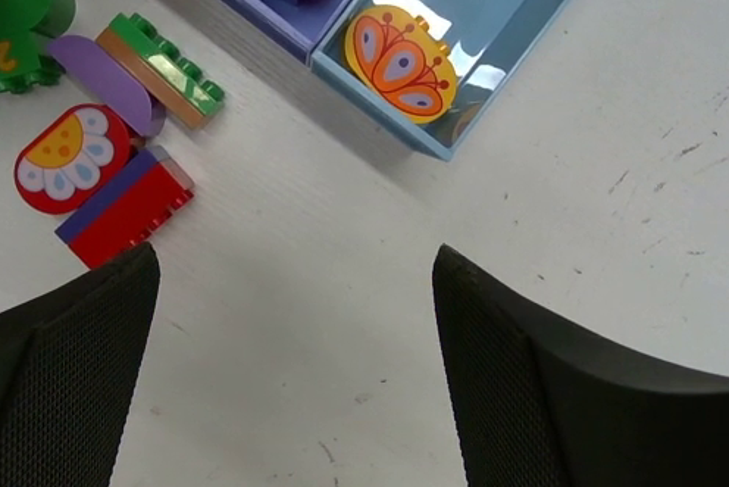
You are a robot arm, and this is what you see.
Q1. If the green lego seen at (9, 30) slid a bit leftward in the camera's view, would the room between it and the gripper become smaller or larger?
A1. larger

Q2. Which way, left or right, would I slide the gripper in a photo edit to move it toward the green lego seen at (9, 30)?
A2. left

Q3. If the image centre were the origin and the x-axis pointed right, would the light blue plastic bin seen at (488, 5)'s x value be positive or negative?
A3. positive

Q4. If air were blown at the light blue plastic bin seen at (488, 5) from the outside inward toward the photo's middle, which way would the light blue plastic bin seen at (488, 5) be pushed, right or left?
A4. left

